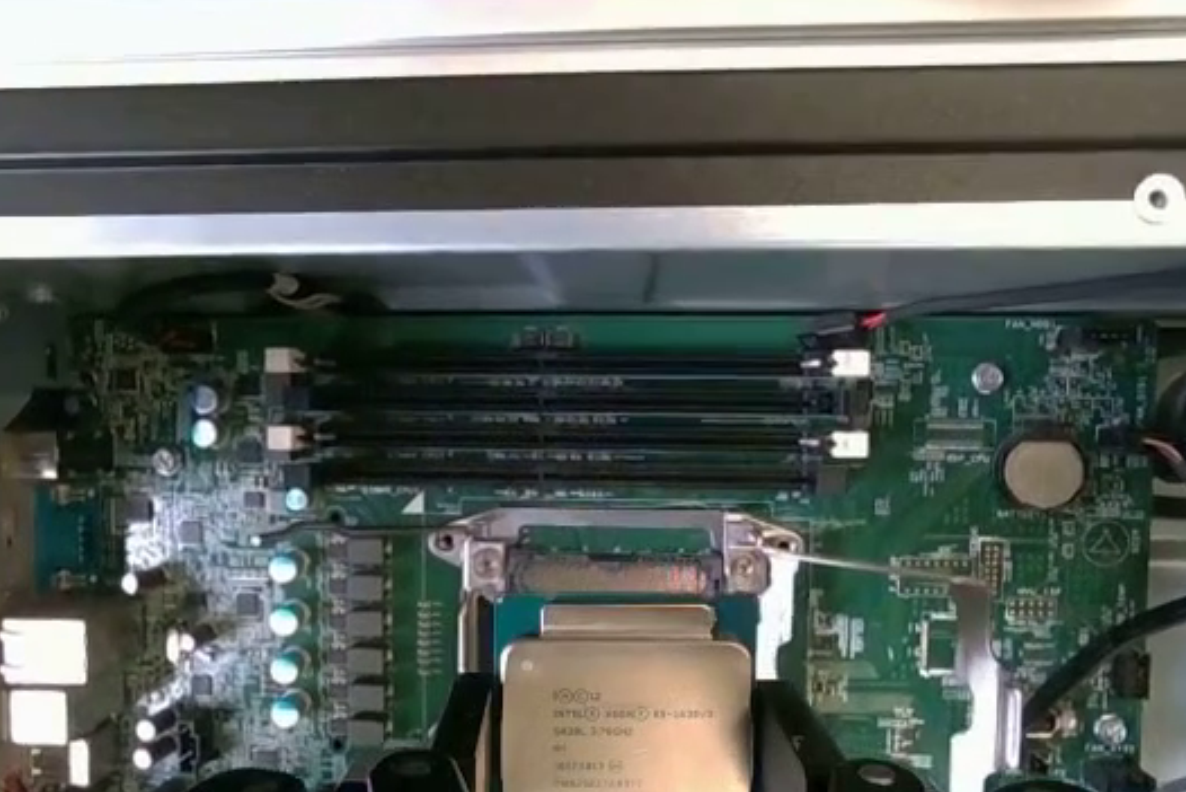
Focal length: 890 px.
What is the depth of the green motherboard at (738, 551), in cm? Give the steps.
Actual size ~ 30.5 cm
Opposite edges: (36, 547), (1146, 554)
Size in the image = sqrt((1146 - 36)**2 + (554 - 547)**2) = 1110 px
Distance = focal length * actual size / size in the image = 890 * 30.5 / 1110 = 24.5 cm
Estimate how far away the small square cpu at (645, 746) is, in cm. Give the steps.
Actual size ~ 3.8 cm
Opposite edges: (501, 746), (749, 746)
Size in the image = 749 - 501 = 248 px
Distance = focal length * actual size / size in the image = 890 * 3.8 / 248 = 13.6 cm
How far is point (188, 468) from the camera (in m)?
0.256
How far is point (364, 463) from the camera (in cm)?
24.9
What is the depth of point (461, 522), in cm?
24.9
